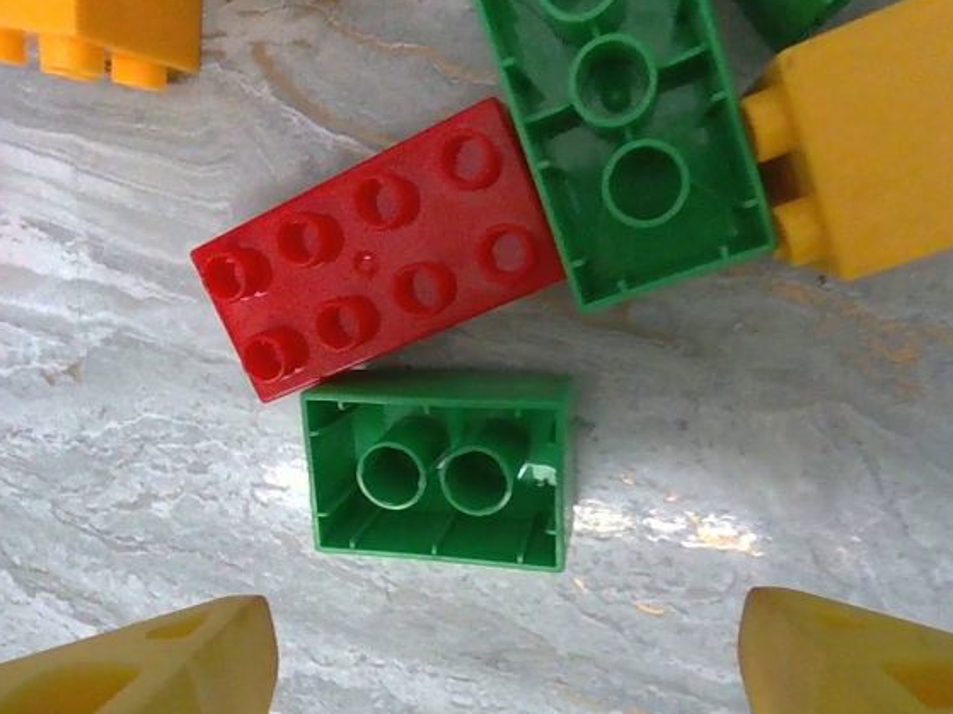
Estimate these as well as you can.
**Question:** Viewed in portrait after a clockwise quarter-turn, does the orange brick at (909,125) lie toward the bottom or top?
[a] bottom [b] top
**Answer:** [a]

**Question:** If someone who confuses left with right were asked to point at the object on the right here, which would they point at, the long green brick at (628,125) or the red brick at (381,270)?
[a] the red brick [b] the long green brick
**Answer:** [a]

**Question:** Which half of a mirrored copy of this photo contains the long green brick at (628,125), left or right?
[a] right [b] left
**Answer:** [b]

**Question:** If a vertical crop line were drawn between the orange brick at (909,125) and the red brick at (381,270), which side, right or left, should you keep to retain the red brick at (381,270)?
[a] right [b] left
**Answer:** [b]

